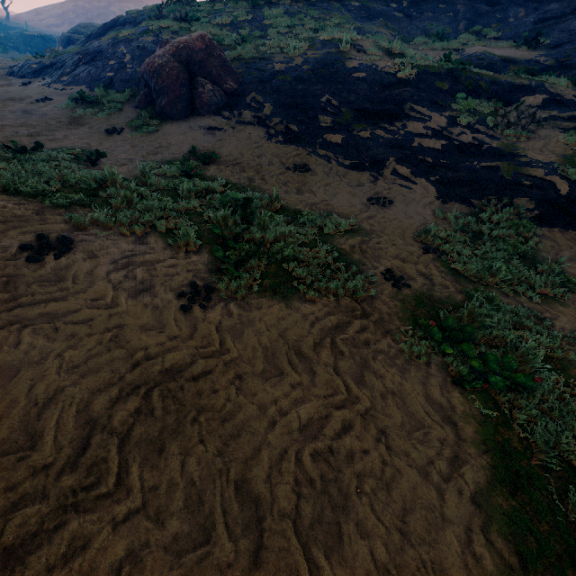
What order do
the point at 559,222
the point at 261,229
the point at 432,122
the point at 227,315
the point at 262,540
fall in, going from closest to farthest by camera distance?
1. the point at 262,540
2. the point at 227,315
3. the point at 261,229
4. the point at 559,222
5. the point at 432,122

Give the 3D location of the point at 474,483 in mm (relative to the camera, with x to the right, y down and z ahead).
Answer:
(1487, 1559, 2293)

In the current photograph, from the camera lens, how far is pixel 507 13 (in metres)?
16.2

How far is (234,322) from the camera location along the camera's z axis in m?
3.43

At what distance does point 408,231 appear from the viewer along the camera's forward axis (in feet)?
21.2

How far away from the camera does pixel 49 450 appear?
79.7 inches

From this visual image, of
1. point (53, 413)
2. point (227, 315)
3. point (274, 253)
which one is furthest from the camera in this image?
point (274, 253)

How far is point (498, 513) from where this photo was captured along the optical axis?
2.15 meters

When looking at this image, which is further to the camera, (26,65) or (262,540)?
(26,65)

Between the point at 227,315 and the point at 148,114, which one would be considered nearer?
the point at 227,315

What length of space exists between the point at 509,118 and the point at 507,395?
31.7 feet

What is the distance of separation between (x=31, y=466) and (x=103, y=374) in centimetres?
77

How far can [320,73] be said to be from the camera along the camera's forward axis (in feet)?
38.1

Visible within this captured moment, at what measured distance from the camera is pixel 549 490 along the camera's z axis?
7.47 ft

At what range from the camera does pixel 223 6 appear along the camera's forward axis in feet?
64.4

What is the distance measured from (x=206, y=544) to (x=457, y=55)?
18831 mm

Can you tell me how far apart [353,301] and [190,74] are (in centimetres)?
1242

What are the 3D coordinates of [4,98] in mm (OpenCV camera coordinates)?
(-12892, -8629, 13117)

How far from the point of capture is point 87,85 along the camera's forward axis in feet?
46.2

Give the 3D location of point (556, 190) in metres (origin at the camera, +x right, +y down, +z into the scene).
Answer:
(6.57, -2.39, 7.04)

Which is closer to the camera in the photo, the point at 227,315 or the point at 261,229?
the point at 227,315

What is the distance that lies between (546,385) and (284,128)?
406 inches

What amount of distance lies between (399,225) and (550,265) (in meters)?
2.88
